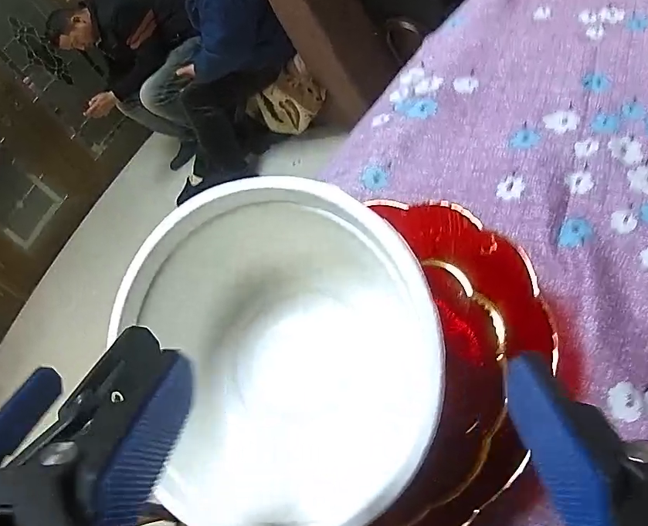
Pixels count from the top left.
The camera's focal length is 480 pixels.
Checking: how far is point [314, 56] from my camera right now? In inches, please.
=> 56.3 in
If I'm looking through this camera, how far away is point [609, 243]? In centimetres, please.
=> 23.6 cm
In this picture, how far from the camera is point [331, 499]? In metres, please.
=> 0.168 m
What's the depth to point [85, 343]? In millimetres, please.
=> 1990 mm
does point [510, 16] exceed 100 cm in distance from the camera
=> no
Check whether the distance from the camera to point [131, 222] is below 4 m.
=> yes
